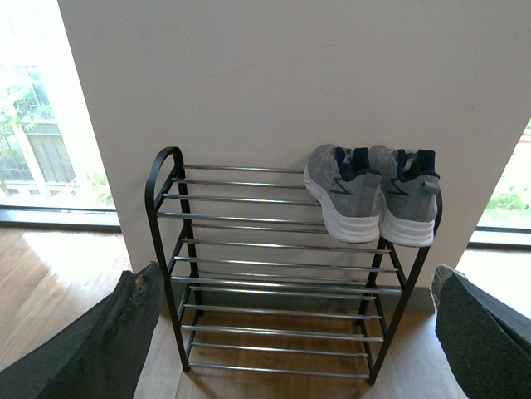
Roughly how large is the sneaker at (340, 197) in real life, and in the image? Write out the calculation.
Actual size: about 14.2 cm
Edge pixels: (339, 240), (343, 148)
Apparent size = sqrt((343 - 339)^2 + (240 - 148)^2) = 92 px
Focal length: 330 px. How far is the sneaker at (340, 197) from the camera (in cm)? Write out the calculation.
Depth = focal length * actual size / apparent size = 330 * 14.2 / 92 = 50.9 cm
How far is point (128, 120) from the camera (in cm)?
65.1
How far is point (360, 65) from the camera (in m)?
0.570
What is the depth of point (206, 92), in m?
0.611
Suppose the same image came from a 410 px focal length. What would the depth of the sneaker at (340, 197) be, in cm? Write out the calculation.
Depth = focal length * actual size / apparent size = 410 * 14.2 / 92 = 63.3 cm
